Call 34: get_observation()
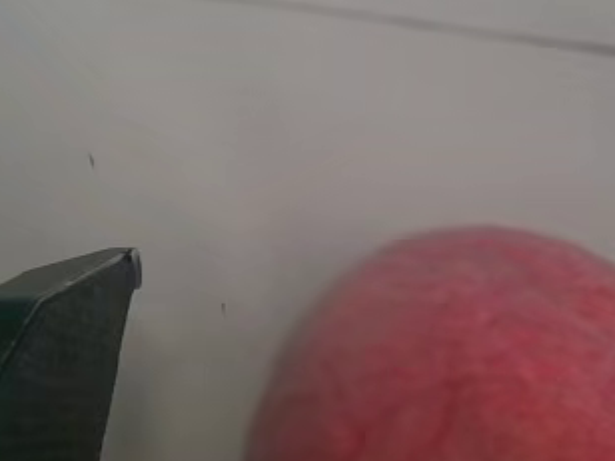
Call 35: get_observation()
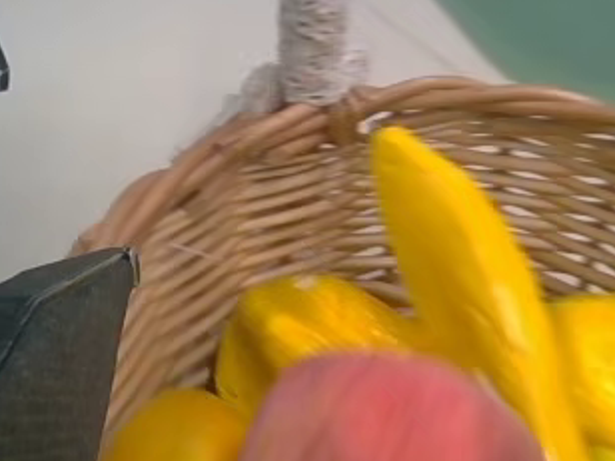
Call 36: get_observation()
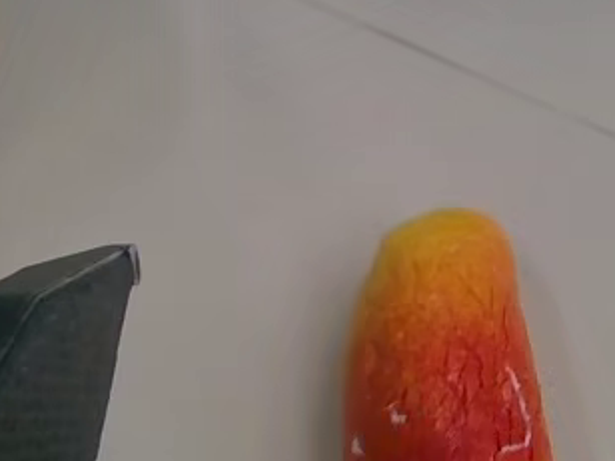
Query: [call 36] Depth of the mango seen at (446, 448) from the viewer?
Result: 164 mm
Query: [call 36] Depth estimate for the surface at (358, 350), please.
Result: 189 mm
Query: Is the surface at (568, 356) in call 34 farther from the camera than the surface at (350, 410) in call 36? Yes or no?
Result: no
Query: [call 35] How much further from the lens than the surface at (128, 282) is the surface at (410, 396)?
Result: 43 mm
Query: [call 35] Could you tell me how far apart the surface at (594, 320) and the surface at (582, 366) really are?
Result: 15 mm
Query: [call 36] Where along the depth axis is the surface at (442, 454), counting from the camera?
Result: 164 mm
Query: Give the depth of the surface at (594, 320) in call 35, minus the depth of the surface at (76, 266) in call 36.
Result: 122 mm
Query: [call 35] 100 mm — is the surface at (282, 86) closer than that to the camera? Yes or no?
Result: no
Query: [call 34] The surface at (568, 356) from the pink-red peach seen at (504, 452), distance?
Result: 11 mm
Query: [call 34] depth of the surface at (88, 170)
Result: 137 mm
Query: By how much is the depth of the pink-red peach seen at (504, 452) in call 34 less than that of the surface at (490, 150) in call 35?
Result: 178 mm
